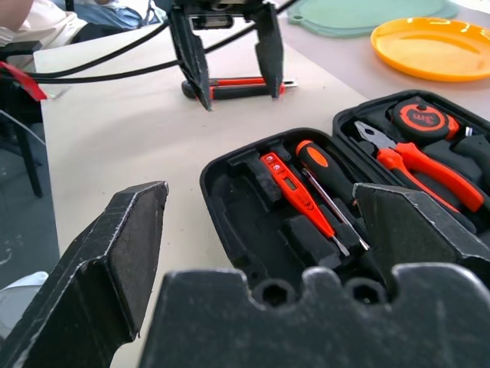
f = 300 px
In terms of distance from the camera, is the orange-and-black utility knife at x=223, y=88 closer or farther than the black-and-orange screwdriver at x=293, y=189?
[A] farther [B] closer
[A]
Is the black-and-orange screwdriver at x=293, y=189 less wide than 30 millimetres?
[A] Yes [B] No
[A]
